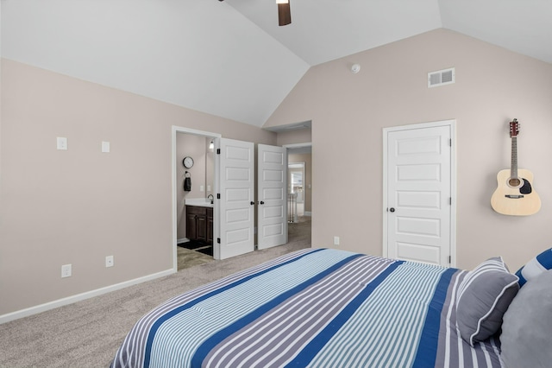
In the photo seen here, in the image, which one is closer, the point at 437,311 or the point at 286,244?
the point at 437,311

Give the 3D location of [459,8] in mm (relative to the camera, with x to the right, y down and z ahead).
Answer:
(1840, -1762, 2639)

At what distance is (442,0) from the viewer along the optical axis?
2.64 metres

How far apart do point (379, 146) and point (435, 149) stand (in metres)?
0.68

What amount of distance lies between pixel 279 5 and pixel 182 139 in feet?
12.5

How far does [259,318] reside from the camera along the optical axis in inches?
45.4

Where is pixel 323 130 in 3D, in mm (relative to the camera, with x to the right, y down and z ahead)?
(779, -877, 4277)

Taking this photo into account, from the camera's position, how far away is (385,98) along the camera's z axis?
371cm

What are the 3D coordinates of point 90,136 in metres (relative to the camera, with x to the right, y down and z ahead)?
(-2.06, -0.53, 2.91)

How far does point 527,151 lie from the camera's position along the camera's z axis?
9.41 feet

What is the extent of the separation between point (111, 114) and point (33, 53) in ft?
2.72

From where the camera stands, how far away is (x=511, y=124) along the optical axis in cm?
287

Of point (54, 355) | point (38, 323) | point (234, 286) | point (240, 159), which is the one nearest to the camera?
point (234, 286)

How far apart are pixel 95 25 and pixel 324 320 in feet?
10.3

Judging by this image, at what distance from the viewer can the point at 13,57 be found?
7.82 feet

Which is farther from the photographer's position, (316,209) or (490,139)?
(316,209)

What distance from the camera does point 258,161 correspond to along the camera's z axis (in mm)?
4871

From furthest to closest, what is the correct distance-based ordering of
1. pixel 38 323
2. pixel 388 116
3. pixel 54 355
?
pixel 388 116 → pixel 38 323 → pixel 54 355

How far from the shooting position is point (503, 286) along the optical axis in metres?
1.02

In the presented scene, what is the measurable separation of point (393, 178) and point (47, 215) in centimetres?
406

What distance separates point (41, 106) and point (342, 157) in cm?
367

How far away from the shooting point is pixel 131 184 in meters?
3.28
